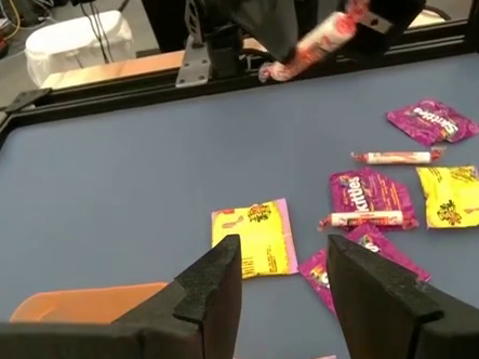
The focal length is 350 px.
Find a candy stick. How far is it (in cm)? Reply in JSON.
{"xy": [354, 218], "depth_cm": 32.1}
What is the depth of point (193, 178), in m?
0.41
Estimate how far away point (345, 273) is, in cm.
9.0
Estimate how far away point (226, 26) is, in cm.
48.6
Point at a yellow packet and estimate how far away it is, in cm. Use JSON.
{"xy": [261, 223], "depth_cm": 33.4}
